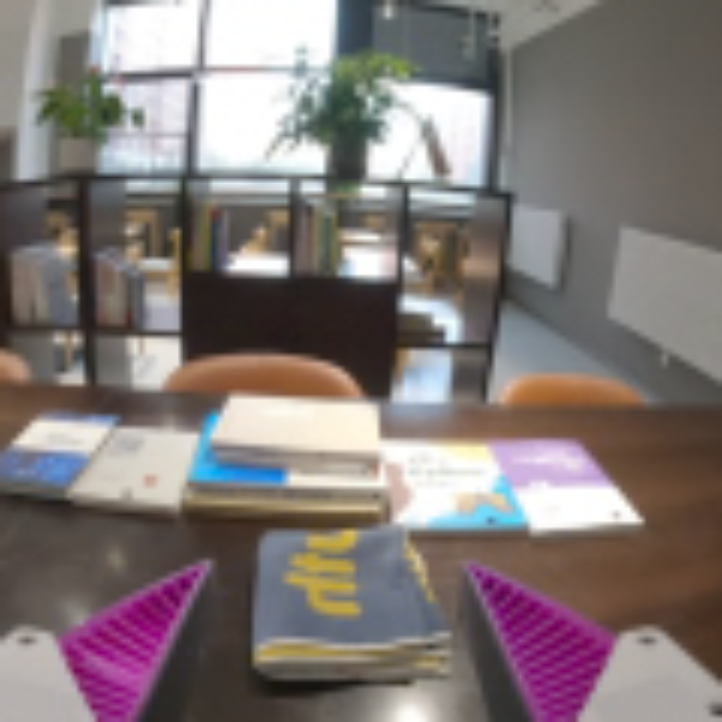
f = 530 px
Q1. I'm trying to figure out if pixel (538,333) or pixel (99,339) is closer to the camera. Which?
A1. pixel (99,339)

Q2. What's the front-to-back distance from pixel (81,400) to pixel (592,297), relative to the camera, in m?
A2. 3.14 meters

Q3. How far off is pixel (496,556) from whoever took this picture, in m?
A3. 0.62 meters

Q4. Determine whether pixel (604,33) is positioned at a distance of less than 1 meter from the camera.
A4. no

